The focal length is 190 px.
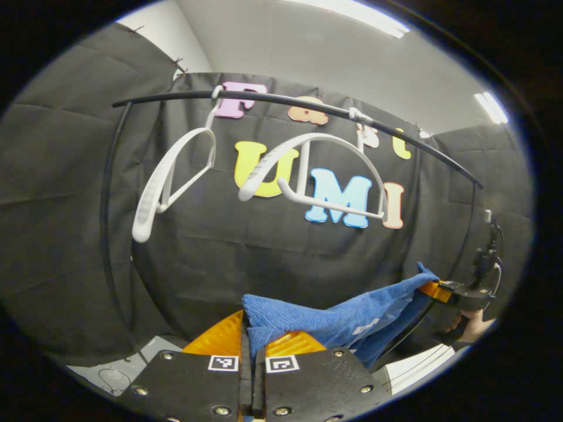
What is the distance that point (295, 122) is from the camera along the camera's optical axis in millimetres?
943

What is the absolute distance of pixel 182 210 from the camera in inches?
32.33

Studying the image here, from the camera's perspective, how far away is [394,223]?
0.97m

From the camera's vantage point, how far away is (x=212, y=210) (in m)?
0.84

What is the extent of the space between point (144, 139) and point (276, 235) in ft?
3.17

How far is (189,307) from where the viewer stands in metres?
0.86

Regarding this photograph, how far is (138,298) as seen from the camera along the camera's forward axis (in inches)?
30.53

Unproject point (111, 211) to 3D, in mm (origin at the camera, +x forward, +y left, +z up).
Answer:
(622, 809, 0)

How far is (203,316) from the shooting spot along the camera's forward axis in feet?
2.86

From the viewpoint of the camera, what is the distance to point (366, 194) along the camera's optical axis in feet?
3.08

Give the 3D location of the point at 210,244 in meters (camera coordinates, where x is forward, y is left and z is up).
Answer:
(0.851, 0.341, -0.188)

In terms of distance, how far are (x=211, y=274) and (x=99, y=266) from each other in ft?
2.03

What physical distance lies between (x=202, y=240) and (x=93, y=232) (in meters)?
0.57

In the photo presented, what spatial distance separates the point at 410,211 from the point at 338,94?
953 mm

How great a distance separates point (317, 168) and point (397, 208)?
1.852ft

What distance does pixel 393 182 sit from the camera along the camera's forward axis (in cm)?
96.7

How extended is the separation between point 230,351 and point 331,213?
0.88 meters

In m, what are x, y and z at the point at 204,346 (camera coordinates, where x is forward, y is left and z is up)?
(0.070, 0.038, -0.085)
